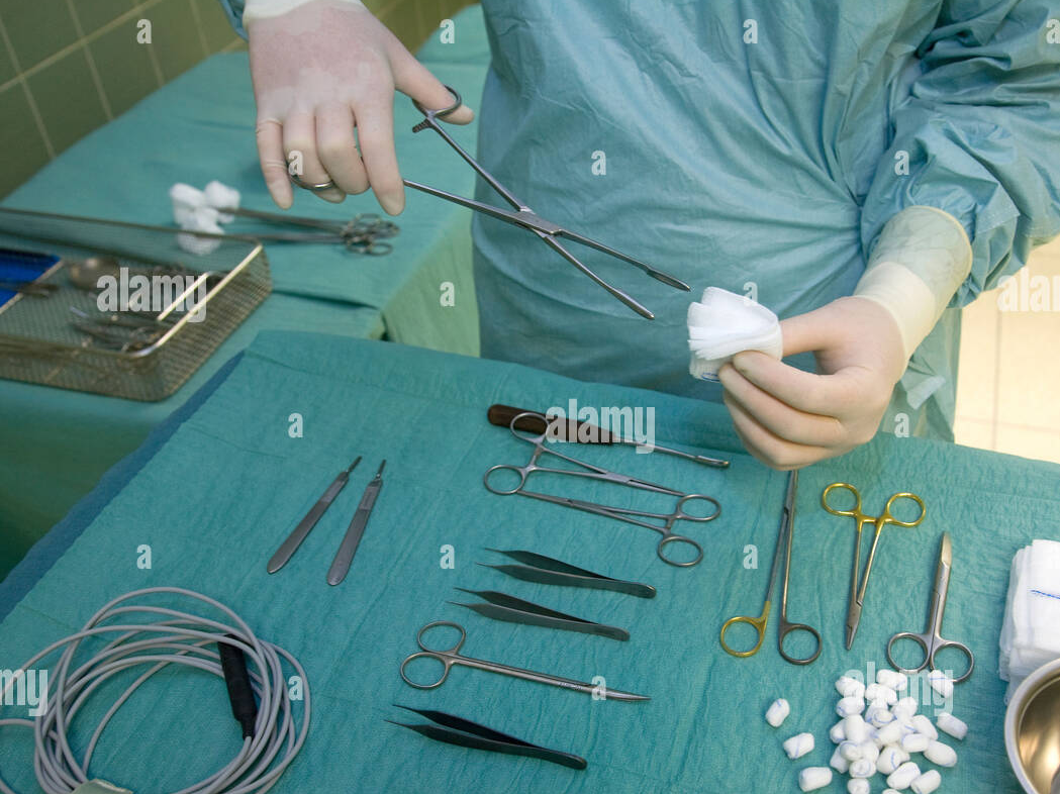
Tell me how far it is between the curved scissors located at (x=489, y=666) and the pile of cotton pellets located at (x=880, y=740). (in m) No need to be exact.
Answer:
0.25 m
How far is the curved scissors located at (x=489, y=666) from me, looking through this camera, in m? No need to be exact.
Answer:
0.85 m
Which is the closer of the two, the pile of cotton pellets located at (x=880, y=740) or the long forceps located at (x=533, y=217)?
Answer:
The pile of cotton pellets
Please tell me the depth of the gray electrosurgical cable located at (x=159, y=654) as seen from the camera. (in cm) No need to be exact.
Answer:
87 cm
